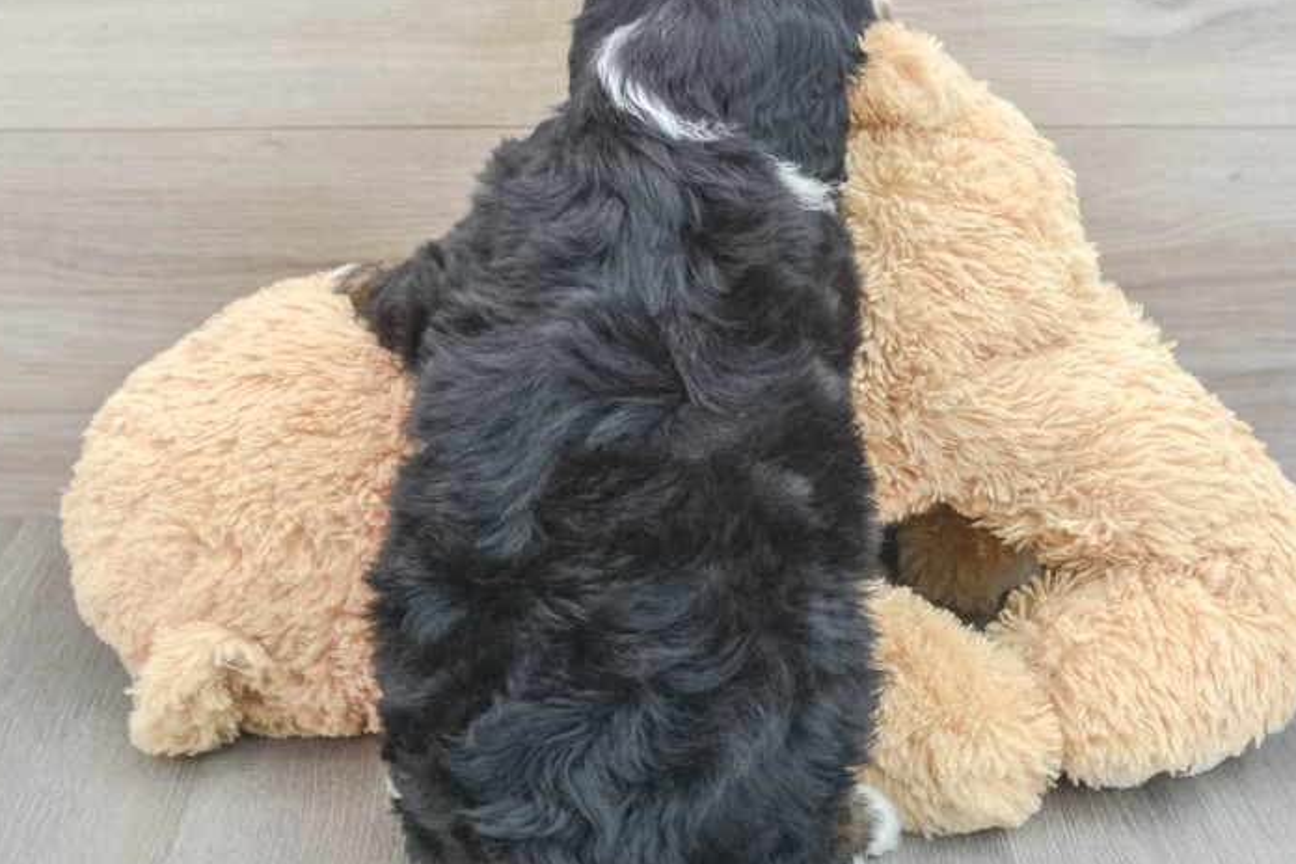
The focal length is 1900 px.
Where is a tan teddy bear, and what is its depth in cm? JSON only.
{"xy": [956, 451], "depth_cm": 69.5}
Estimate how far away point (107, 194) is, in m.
0.83
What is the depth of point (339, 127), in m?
0.82
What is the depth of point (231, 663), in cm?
70.4
